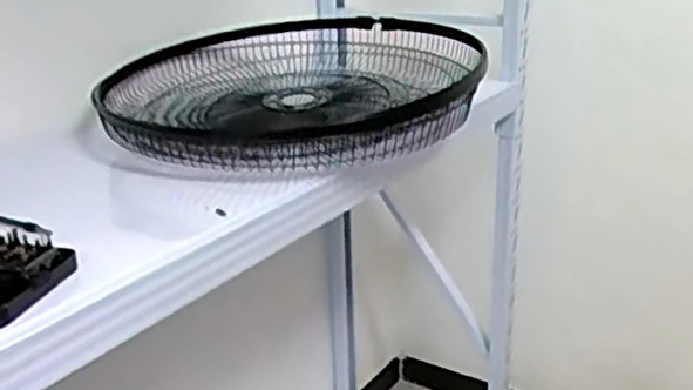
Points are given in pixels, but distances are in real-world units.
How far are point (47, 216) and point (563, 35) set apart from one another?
41.36 inches

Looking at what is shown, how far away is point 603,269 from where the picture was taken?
1720mm

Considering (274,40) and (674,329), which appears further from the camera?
(674,329)

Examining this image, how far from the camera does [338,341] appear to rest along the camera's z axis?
166.8 centimetres

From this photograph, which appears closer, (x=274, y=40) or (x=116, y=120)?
(x=116, y=120)

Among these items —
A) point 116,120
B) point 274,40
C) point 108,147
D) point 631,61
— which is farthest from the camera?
point 631,61

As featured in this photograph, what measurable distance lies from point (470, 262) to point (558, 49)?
1.784 ft

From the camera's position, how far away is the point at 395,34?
4.053ft

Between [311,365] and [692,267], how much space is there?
34.45 inches

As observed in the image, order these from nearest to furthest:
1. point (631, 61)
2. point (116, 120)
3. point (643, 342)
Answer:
1. point (116, 120)
2. point (631, 61)
3. point (643, 342)

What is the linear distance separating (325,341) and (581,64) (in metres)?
0.81

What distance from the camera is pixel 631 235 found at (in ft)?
5.56

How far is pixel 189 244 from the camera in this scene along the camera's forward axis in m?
0.67

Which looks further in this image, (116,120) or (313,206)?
(116,120)

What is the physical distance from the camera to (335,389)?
1.69m

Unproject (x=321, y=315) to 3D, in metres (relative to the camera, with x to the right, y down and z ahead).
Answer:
(-0.053, 0.259, 1.608)

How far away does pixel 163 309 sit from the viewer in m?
0.67

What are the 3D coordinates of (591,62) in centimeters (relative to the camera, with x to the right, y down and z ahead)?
(51.3, -27.6, 155.8)

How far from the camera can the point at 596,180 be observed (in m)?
1.67

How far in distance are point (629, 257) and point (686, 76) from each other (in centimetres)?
42.1

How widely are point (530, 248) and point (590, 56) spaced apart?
18.02 inches

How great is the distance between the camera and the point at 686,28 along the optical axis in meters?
1.52

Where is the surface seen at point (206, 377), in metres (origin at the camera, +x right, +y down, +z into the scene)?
(-0.252, 0.330, 1.352)
